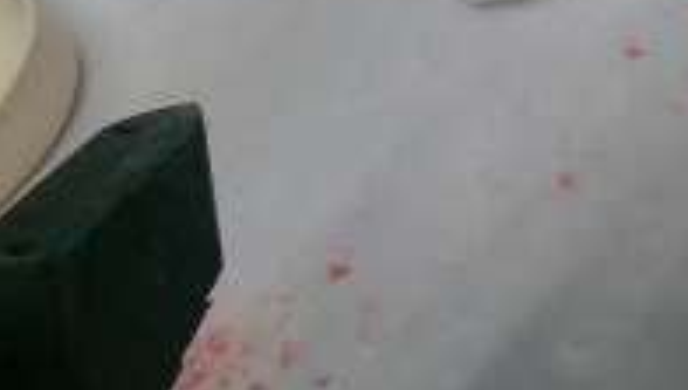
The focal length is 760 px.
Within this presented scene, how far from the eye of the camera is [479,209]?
13.9 cm

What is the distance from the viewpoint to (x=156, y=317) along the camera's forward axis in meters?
0.092

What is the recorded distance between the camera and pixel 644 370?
0.368 ft

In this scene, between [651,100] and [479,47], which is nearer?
[651,100]

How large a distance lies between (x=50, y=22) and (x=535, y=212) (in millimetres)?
140

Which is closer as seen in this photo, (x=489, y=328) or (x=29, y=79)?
(x=489, y=328)

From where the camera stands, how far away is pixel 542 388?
0.118 metres

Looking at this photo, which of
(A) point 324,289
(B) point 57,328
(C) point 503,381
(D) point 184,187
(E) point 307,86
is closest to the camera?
(B) point 57,328

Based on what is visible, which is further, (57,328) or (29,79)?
(29,79)

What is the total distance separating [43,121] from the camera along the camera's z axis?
198mm

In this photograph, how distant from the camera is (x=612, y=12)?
145 mm

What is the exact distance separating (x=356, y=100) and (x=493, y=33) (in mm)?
32

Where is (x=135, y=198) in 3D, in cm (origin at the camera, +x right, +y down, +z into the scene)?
(-2.2, 0.0, 8.8)

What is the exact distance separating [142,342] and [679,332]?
7.8 cm

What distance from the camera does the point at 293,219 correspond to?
158 mm

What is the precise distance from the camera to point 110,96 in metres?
0.204

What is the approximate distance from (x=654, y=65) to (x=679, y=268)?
0.134 feet

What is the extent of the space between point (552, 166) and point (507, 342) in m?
0.034

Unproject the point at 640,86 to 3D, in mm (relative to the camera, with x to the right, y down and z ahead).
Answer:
(55, -20, 135)

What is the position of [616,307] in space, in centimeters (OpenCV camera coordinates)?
(4.4, 1.8, 11.9)

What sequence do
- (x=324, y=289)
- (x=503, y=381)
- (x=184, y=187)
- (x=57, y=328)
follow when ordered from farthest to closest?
(x=324, y=289) > (x=503, y=381) > (x=184, y=187) > (x=57, y=328)

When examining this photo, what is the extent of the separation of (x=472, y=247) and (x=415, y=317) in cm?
1.6

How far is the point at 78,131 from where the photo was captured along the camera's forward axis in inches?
7.97
